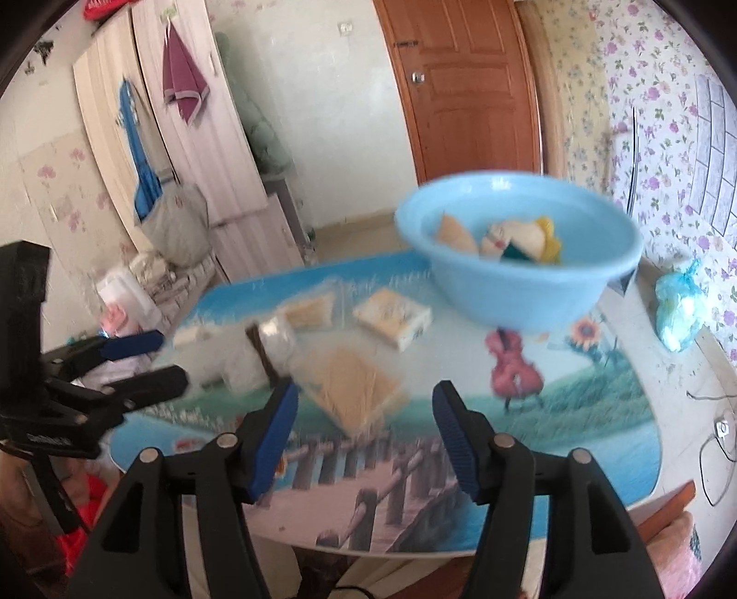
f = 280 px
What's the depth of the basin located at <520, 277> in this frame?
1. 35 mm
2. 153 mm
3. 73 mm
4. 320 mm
2
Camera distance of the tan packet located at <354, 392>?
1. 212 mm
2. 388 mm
1
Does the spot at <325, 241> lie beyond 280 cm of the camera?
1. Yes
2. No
2
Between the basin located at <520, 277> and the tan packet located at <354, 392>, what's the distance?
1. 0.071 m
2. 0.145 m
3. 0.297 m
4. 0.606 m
2
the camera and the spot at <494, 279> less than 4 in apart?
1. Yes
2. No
2
